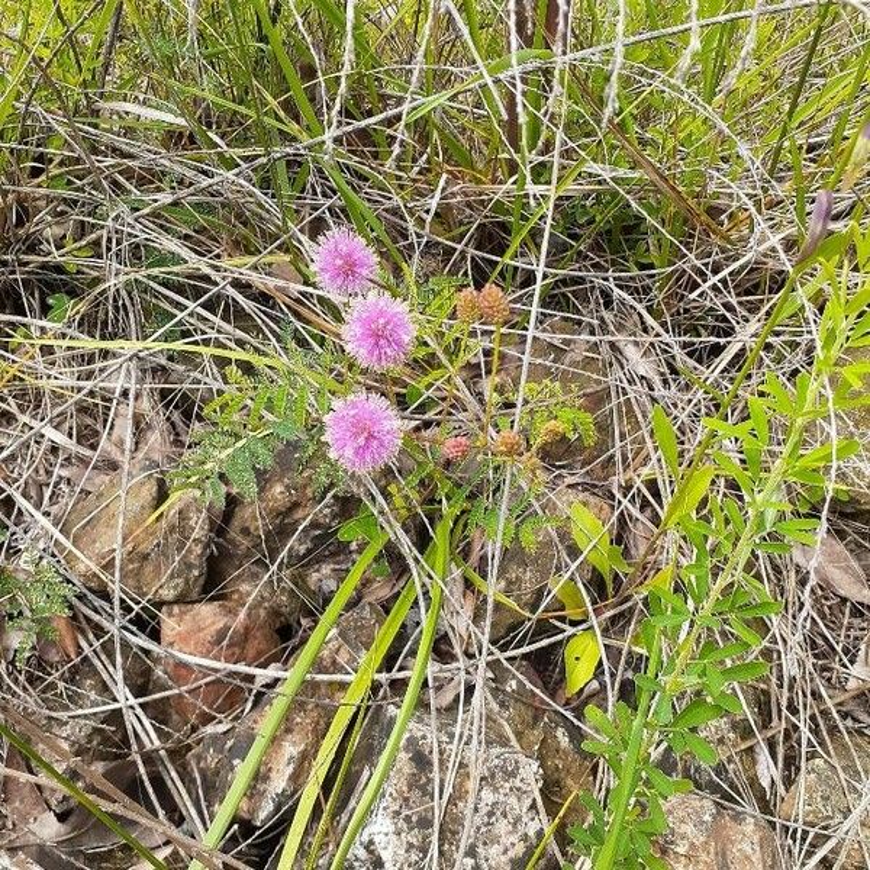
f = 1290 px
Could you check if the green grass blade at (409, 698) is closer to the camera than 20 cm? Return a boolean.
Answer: false
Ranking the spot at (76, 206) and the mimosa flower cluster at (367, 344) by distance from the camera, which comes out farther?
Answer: the spot at (76, 206)
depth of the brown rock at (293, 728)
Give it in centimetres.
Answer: 38.2 cm
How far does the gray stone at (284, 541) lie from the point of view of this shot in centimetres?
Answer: 41.0 cm
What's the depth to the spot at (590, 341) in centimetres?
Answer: 45.0 cm
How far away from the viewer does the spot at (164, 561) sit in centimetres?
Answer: 40.2 cm
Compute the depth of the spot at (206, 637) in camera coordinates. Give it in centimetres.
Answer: 39.5 cm
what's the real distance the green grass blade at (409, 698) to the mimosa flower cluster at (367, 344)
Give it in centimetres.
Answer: 10.2 cm
